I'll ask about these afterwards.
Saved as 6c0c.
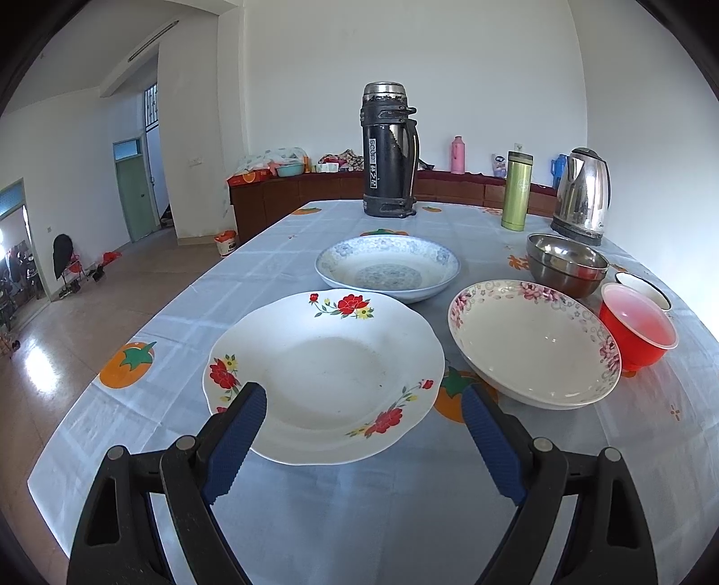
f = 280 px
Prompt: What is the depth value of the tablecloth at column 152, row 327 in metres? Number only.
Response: 0.28

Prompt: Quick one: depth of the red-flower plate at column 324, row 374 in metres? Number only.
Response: 0.21

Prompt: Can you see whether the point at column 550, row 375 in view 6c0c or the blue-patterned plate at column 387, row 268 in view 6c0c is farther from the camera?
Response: blue-patterned plate at column 387, row 268 in view 6c0c

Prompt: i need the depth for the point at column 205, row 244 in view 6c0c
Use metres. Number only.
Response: 3.27

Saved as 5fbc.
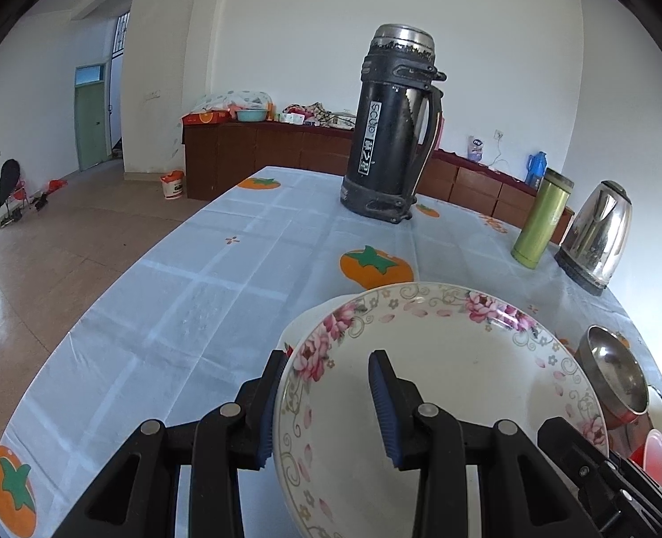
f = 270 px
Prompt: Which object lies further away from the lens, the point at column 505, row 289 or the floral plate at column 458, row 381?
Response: point at column 505, row 289

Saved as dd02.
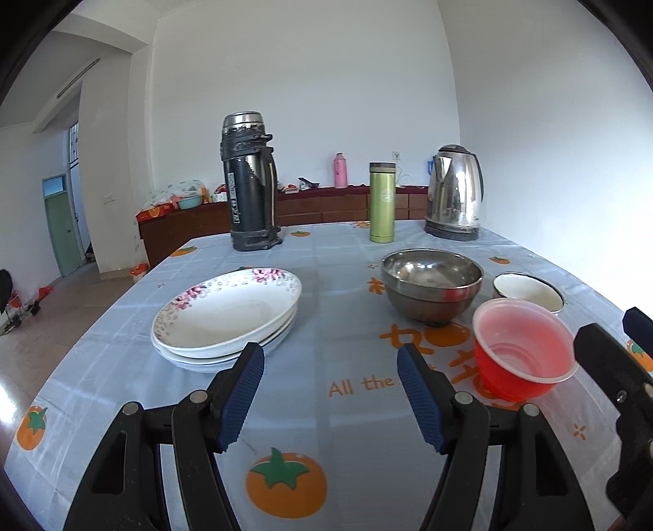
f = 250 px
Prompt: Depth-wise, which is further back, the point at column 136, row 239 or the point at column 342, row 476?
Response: point at column 136, row 239

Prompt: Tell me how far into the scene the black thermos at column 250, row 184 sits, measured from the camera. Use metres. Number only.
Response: 0.51

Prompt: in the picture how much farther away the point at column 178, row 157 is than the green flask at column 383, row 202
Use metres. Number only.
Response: 1.70

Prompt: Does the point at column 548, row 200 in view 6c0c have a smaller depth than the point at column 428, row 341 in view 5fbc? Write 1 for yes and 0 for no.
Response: 0

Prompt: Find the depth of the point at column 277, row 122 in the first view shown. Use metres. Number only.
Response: 2.33

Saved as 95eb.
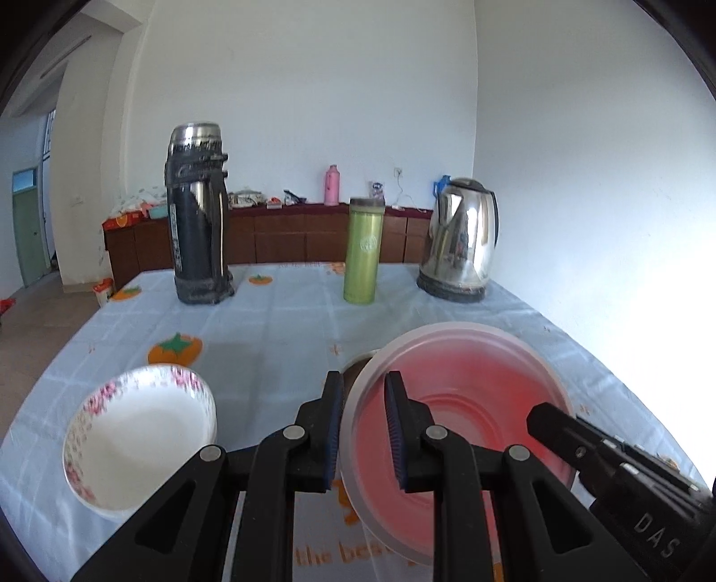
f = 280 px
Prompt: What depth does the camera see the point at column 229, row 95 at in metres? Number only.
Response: 1.72

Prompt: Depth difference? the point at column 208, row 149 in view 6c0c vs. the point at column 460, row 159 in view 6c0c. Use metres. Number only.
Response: 0.48

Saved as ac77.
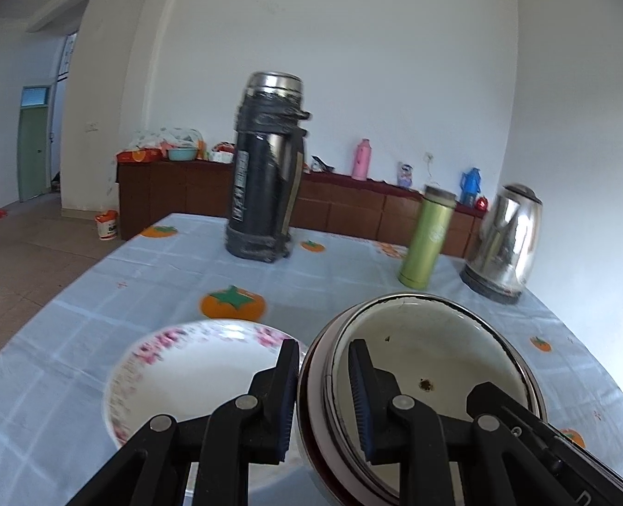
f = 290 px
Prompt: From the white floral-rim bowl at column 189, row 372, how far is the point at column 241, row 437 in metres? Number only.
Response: 0.20

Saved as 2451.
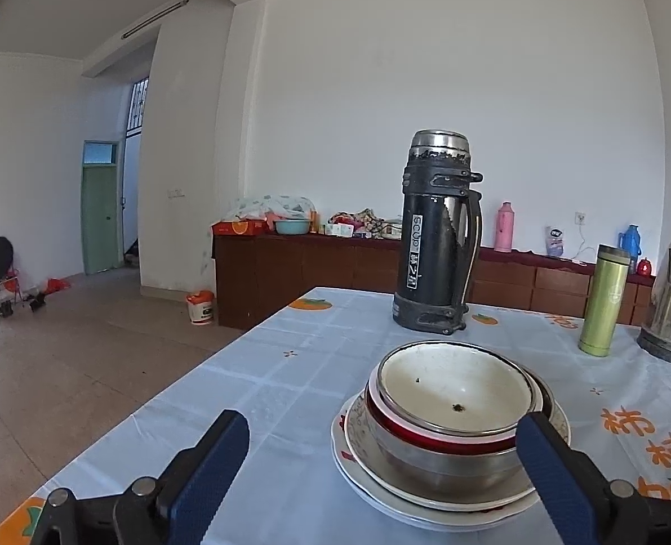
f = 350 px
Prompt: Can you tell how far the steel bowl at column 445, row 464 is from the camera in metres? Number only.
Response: 0.16

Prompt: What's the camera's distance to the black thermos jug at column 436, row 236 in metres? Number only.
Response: 0.52

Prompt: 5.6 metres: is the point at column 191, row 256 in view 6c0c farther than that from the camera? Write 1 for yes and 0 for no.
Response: 0

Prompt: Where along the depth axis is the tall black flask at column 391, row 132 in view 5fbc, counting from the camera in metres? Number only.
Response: 0.37

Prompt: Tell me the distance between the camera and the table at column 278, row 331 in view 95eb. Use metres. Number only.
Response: 0.40

